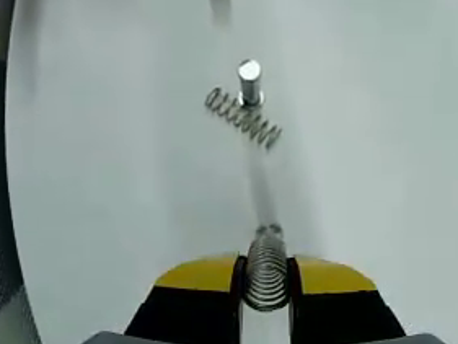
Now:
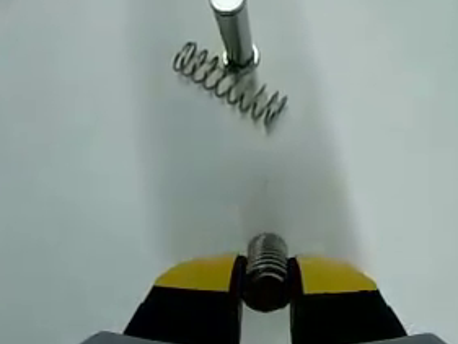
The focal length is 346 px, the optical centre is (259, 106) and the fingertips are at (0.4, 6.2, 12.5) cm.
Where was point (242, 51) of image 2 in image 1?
[253, 96]
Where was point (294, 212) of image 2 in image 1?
[285, 221]
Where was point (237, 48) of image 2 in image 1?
[250, 95]
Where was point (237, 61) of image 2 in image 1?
[249, 101]
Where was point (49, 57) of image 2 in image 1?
[101, 88]
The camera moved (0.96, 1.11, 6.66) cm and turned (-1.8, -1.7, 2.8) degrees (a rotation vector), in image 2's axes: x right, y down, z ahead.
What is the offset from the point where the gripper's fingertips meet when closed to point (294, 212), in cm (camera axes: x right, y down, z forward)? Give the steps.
In image 1: (285, 221)
Lens distortion: small
Corrected for the turn = (285, 221) rotated by (1.8, 1.7, -2.8) degrees = (300, 208)
Shift in x = 300 − 294 = 6 px, too small to triangulate
Depth ≈ 14.5 cm
Right of the camera ≈ 1.5 cm
Down from the camera ≈ 4.6 cm
Offset = (right, down, depth) − fingertips = (1.5, 4.6, 14.5) − (0.4, 6.2, 12.5) = (1.1, -1.6, 2.0) cm
Is that point where the fingertips would close? no
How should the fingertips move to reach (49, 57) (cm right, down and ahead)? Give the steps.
In image 1: (101, 88)
Lens distortion: too large to triangulate
Depth ≈ 16.4 cm
Right of the camera ≈ -11.5 cm
Down from the camera ≈ -2.7 cm
Offset = (right, down, depth) − fingertips = (-11.5, -2.7, 16.4) − (0.4, 6.2, 12.5) = (-11.9, -8.9, 3.9) cm
Is that point where the fingertips would close? no
